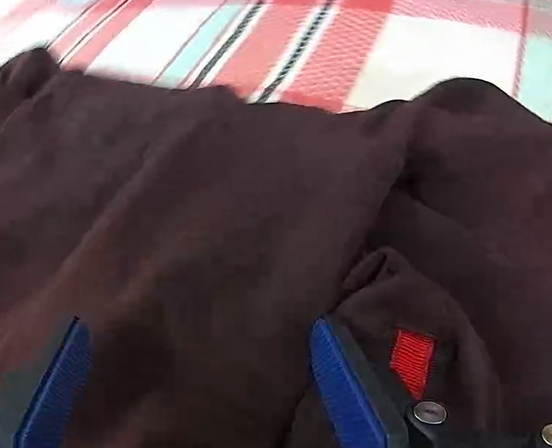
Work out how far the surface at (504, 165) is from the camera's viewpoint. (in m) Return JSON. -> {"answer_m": 0.150}
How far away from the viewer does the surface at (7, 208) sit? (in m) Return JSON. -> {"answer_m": 0.183}
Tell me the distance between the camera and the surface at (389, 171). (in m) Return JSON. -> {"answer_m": 0.143}
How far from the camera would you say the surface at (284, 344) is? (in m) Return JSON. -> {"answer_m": 0.126}
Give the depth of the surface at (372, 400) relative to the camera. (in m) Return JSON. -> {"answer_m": 0.081}
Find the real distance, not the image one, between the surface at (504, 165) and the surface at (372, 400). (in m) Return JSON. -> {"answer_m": 0.108}
